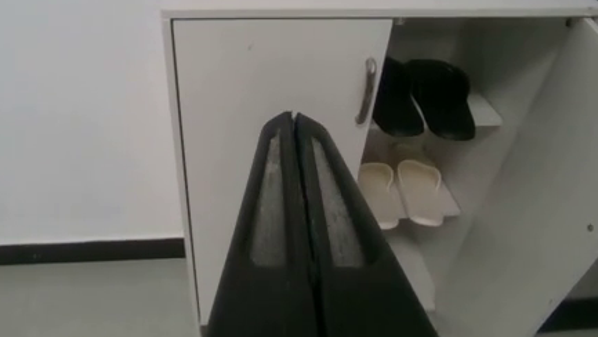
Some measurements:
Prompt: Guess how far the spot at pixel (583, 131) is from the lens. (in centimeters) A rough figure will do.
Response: 61

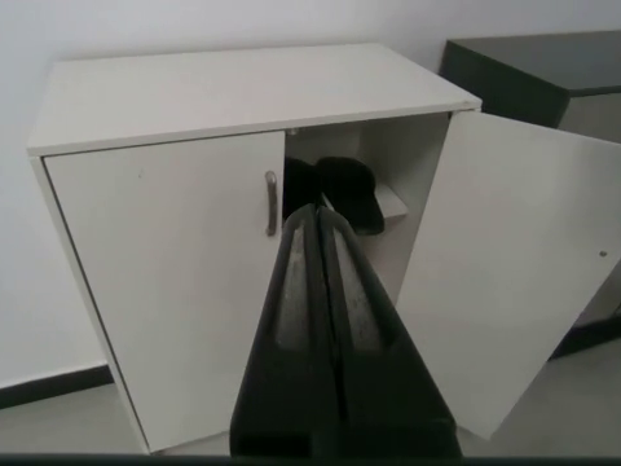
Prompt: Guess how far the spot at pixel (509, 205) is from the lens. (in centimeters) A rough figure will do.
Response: 61

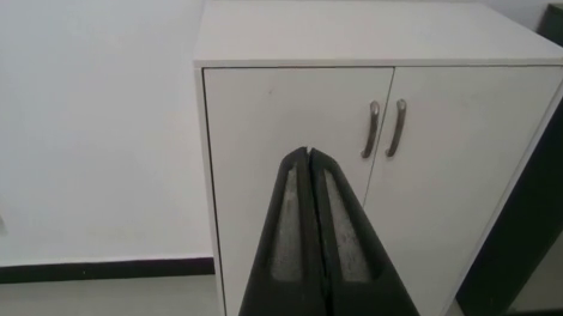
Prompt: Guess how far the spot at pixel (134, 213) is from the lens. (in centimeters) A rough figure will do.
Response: 103

